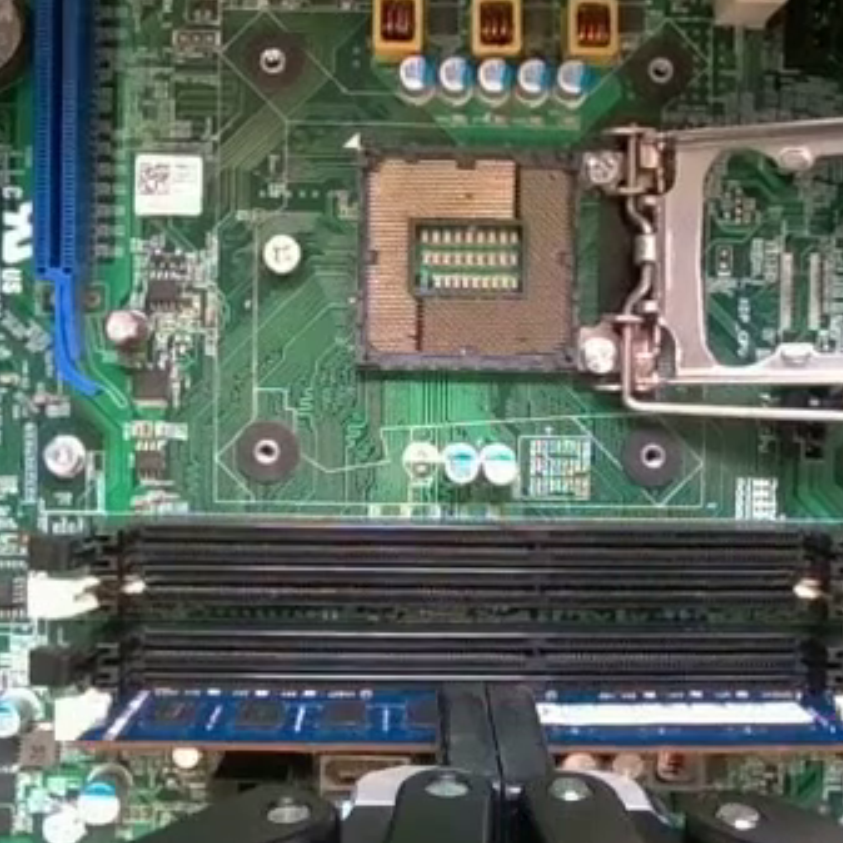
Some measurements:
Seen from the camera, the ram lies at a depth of 0.178 meters.
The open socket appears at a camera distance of 0.191 meters.
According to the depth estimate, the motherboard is 0.192 meters from the camera.
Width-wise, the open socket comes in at 0.040 meters.
